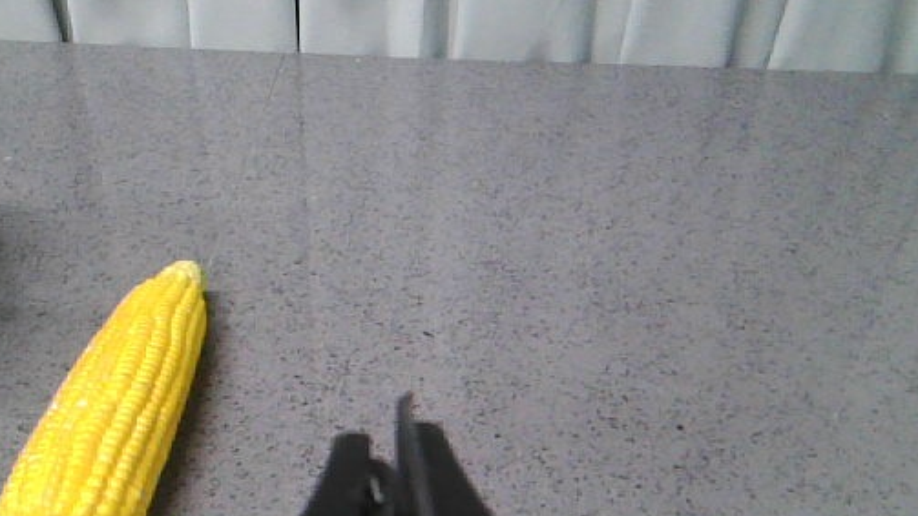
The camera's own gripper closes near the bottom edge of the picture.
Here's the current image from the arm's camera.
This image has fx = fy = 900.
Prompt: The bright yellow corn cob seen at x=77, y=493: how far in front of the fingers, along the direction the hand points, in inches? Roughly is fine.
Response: Roughly 7 in ahead of the tips.

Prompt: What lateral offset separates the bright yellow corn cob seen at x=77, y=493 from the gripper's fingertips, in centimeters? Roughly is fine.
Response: Roughly 11 cm to the left for the bright yellow corn cob seen at x=77, y=493.

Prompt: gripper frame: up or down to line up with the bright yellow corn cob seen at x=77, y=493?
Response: For pointing at the bright yellow corn cob seen at x=77, y=493, the required vertical shift in gripper coordinates is down.

